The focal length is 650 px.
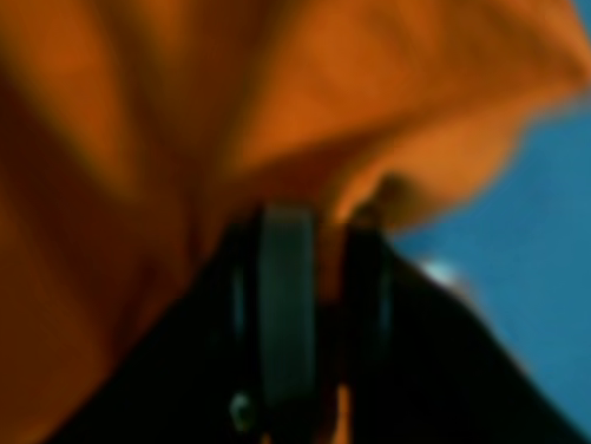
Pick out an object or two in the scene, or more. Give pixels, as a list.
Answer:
- orange cloth (35,83)

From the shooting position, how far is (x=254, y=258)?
95 millimetres

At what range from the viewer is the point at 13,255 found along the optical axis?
0.135 metres

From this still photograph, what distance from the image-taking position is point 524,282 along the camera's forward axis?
7.22 inches

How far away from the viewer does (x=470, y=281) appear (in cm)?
18.3

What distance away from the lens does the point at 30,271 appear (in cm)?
13.5

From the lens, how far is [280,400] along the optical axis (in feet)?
0.304

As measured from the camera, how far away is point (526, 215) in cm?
18.7

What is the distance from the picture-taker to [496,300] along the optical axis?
0.182 metres
